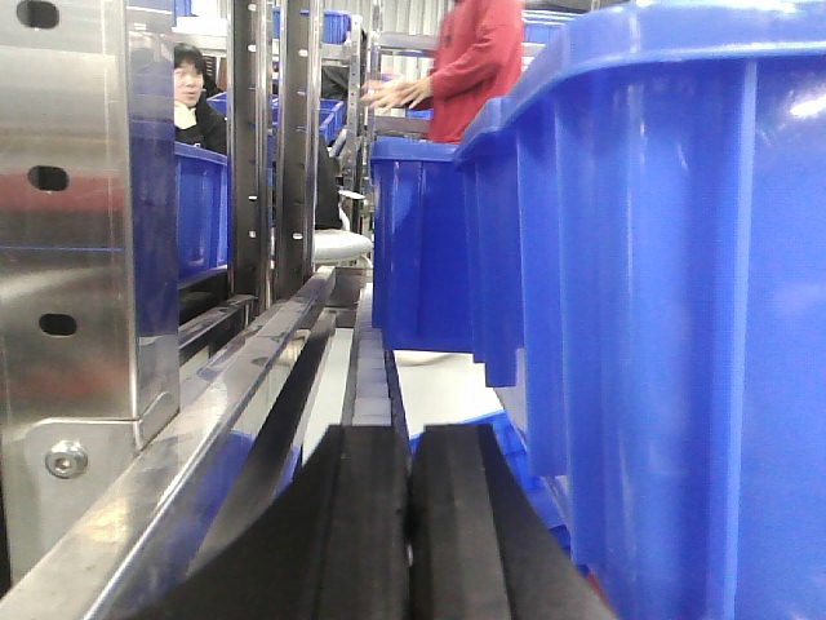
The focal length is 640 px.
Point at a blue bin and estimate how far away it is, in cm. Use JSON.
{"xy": [420, 255], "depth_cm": 51.7}
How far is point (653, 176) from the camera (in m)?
0.163
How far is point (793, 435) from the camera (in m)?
0.170
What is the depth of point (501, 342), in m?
0.342
